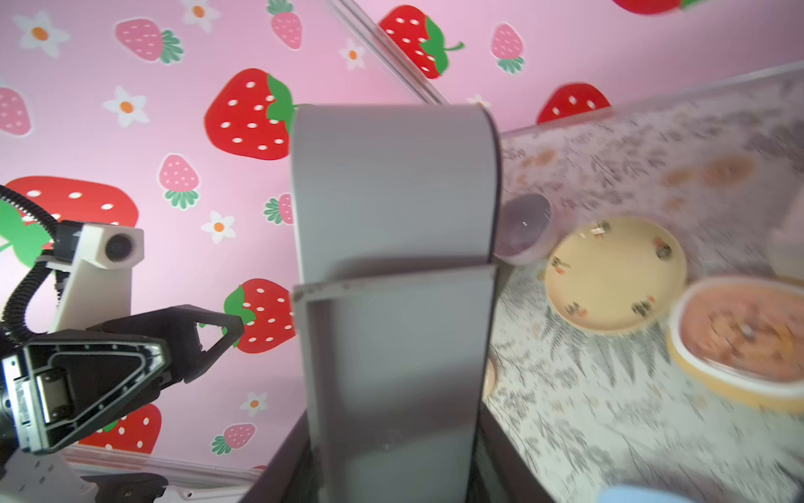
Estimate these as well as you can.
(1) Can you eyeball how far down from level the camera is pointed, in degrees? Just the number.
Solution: 28
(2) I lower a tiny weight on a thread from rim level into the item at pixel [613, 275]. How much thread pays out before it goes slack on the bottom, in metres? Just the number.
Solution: 0.012
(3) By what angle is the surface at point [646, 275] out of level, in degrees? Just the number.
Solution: 4
